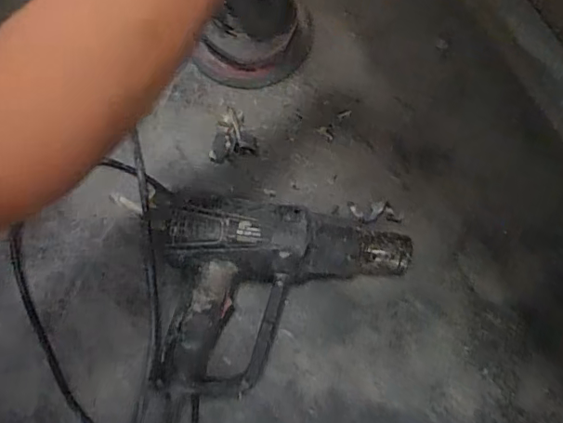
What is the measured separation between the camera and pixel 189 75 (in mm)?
609

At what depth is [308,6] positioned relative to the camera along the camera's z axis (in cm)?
63.4

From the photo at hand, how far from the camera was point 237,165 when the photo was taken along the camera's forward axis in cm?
58.1

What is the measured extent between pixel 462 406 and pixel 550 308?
0.134 metres

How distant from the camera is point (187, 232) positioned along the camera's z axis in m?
0.488

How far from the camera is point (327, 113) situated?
0.601 meters

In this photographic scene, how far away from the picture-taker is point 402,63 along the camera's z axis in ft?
2.023

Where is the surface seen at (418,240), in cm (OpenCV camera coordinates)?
(14.3, 3.0, 56.0)

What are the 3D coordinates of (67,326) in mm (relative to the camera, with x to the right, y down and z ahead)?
(-214, 115, 538)

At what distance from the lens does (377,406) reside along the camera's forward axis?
518 mm

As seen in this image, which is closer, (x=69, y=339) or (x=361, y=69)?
(x=69, y=339)

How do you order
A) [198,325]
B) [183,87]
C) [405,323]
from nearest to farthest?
1. [198,325]
2. [405,323]
3. [183,87]

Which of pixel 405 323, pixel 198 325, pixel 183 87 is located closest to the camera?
pixel 198 325

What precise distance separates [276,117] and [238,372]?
27.4 cm

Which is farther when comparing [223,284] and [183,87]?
[183,87]

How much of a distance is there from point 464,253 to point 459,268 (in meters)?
0.017

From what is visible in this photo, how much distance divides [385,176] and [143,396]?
1.080 feet

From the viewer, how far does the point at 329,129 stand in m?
0.596

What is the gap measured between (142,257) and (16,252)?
134 mm

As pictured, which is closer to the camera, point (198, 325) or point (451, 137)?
point (198, 325)

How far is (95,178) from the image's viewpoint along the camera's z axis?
58.0 cm

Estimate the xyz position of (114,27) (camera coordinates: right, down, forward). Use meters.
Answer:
(-0.086, -0.095, 0.277)

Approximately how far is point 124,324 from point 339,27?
0.408m
